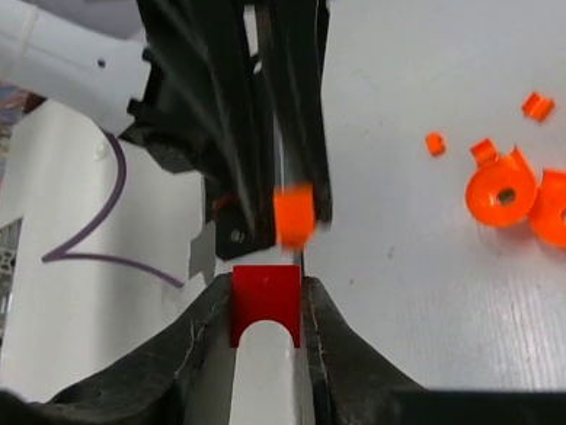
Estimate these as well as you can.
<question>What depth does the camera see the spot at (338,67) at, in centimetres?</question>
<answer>54.9 centimetres</answer>
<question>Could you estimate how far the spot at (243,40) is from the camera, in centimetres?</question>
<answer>11.7 centimetres</answer>
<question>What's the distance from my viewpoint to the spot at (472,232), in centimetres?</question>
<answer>40.5 centimetres</answer>
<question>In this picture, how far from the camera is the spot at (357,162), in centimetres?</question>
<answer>49.5 centimetres</answer>
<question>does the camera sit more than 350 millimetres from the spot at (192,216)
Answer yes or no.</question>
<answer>yes</answer>
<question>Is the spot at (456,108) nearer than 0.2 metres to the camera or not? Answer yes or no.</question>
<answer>no</answer>
